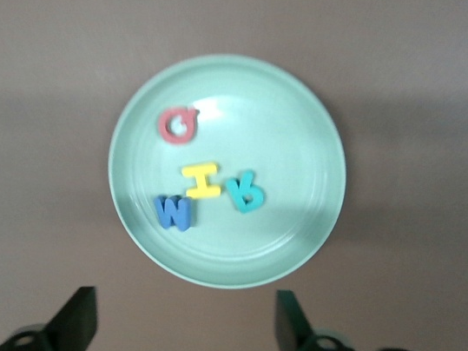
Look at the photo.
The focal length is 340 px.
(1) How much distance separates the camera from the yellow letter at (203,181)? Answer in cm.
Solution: 29.8 centimetres
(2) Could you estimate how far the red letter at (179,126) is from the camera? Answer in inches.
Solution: 11.7 inches
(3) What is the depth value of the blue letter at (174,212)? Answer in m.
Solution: 0.310 metres
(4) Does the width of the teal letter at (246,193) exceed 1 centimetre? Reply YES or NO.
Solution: YES
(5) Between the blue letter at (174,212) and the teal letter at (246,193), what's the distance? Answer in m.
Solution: 0.068 metres
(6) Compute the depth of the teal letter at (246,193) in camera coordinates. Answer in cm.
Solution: 29.2 centimetres
